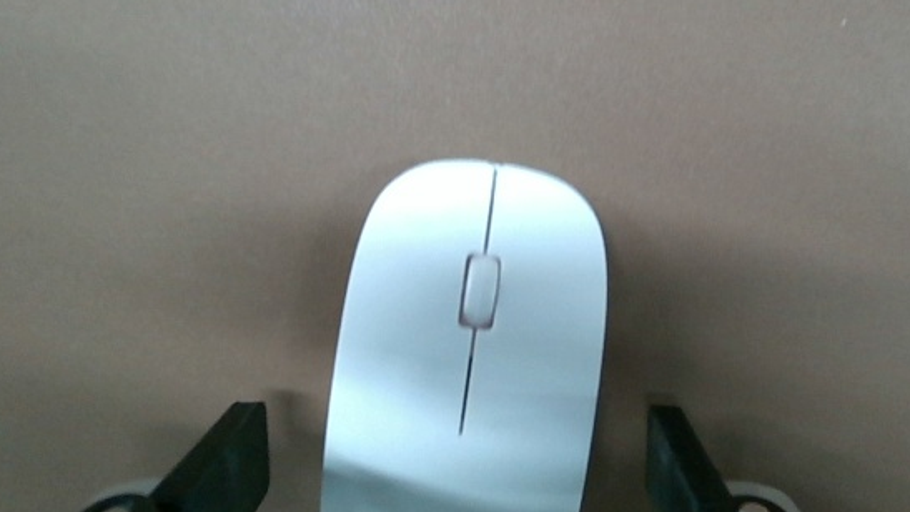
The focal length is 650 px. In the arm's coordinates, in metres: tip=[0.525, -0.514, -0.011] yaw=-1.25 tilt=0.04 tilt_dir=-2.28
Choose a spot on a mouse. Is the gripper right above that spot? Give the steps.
Mouse: pixel (463, 403)
Spot straight below the gripper: (458, 420)
Offset right in the picture ≈ 0.003 m
Offset up in the picture ≈ 0.016 m
Picture right, in the arm's axes = (cos(yaw), sin(yaw)) = (cos(-1.25), sin(-1.25)) = (0.315, -0.949)
Picture up, in the arm's axes = (-sin(yaw), cos(yaw)) = (0.949, 0.315)
Move = offset right · picture right + offset up · picture up = 0.003 · (0.315, -0.949) + 0.016 · (0.949, 0.315) = (0.016, 0.002) m
Goal = tip + move = (0.525, -0.514) + (0.016, 0.002) = (0.541, -0.512) m
Distance to move = √(0.016² + 0.002²) = 0.016 m
Lined up (within 0.02 m)? 0.016 < 0.02, so yes
